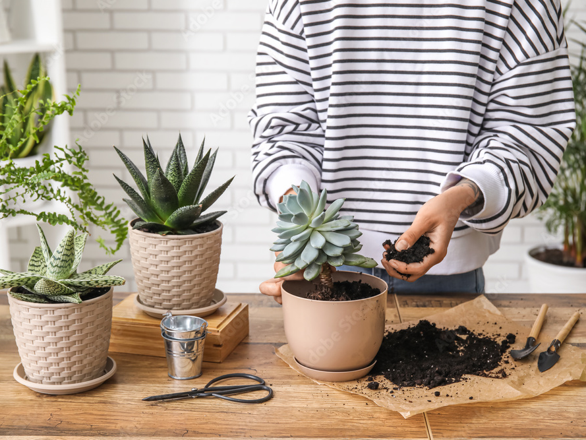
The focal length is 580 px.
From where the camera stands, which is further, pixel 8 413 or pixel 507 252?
pixel 507 252

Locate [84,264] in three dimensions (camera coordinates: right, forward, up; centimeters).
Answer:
(-108, 300, -23)

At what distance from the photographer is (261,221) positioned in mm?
2949

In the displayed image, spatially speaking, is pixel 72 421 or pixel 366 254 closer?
pixel 72 421

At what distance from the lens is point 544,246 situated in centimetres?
286

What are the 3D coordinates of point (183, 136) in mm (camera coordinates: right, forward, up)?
(-540, 2865, 413)

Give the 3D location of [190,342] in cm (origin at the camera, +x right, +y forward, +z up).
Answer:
(-17, 95, -20)

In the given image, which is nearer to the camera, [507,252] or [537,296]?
[537,296]

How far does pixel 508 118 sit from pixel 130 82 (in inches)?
78.6

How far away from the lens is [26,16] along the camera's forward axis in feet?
7.80

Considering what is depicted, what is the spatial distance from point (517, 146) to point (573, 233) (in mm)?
1587

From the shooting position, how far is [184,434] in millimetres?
806

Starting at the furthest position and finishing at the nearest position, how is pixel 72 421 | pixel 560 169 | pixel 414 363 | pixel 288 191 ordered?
pixel 560 169 > pixel 288 191 > pixel 414 363 > pixel 72 421

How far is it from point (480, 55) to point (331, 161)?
0.42 meters

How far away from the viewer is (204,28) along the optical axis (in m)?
2.75

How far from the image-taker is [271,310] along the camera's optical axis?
1.27 m

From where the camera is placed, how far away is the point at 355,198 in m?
1.46

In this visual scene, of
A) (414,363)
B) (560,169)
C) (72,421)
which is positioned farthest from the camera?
(560,169)

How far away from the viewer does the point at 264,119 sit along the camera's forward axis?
1.43 metres

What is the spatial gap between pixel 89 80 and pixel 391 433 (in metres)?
2.48

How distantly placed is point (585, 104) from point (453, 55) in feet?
5.39

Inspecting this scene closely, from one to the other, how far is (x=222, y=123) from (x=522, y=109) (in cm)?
176

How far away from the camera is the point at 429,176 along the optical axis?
141 cm
